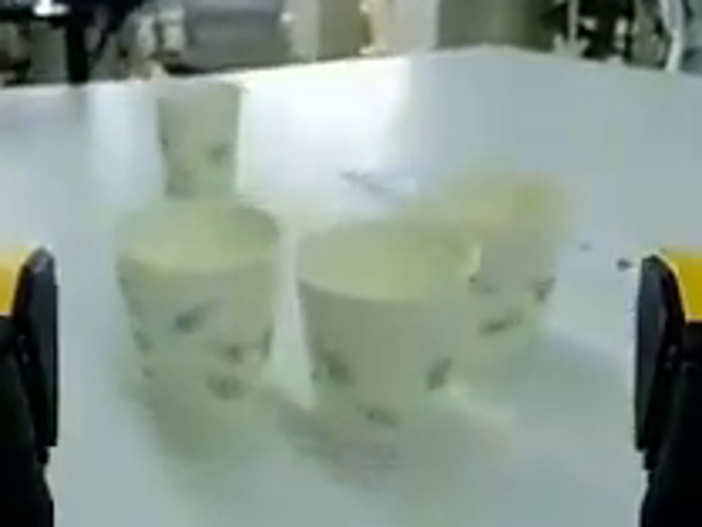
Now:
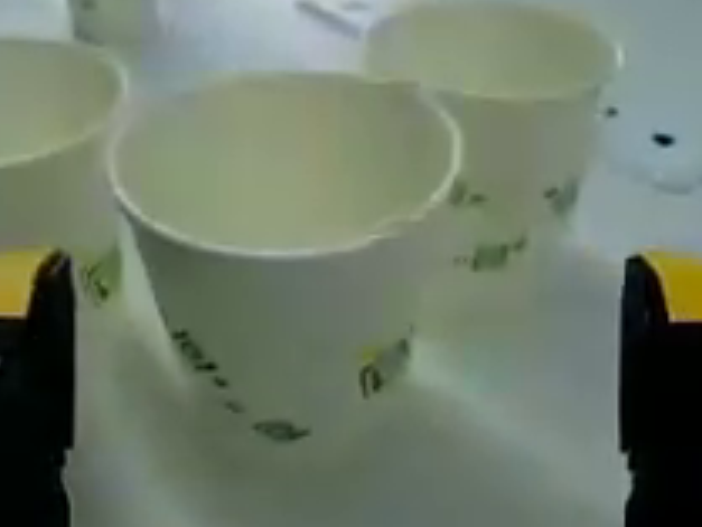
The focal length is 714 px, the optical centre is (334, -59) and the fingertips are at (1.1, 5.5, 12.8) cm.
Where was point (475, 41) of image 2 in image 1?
[507, 197]
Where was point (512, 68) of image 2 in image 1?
[531, 212]
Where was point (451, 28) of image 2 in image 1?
[483, 194]
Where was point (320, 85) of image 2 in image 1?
[392, 229]
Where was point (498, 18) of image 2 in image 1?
[522, 182]
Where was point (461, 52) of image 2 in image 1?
[492, 212]
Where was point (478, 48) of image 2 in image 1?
[509, 201]
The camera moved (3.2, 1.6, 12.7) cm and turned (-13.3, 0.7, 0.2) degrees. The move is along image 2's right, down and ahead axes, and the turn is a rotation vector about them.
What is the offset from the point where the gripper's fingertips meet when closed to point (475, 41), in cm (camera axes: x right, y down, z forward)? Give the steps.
Same point in image 1: (507, 197)
Lens distortion: too large to triangulate
Estimated depth ≈ 20.4 cm
Right of the camera = (x − centre x) × depth / focal length = (475 − 334) × 20.4 / 714 = 4.0 cm
Down from the camera = (y − centre y) × depth / focal length = (41 − (-59)) × 20.4 / 714 = 2.9 cm
From the fingertips = (right, down, depth) − fingertips = (4.0, 2.9, 20.4) − (1.1, 5.5, 12.8) = (2.9, -2.6, 7.6) cm
Between the fingers? no
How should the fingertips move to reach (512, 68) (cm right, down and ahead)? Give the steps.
Same point in image 1: (531, 212)
Lens distortion: too large to triangulate
Estimated depth ≈ 19.9 cm
Right of the camera ≈ 5.1 cm
Down from the camera ≈ 3.7 cm
From the fingertips = (right, down, depth) − fingertips = (5.1, 3.7, 19.9) − (1.1, 5.5, 12.8) = (4.0, -1.8, 7.1) cm
Between the fingers? no
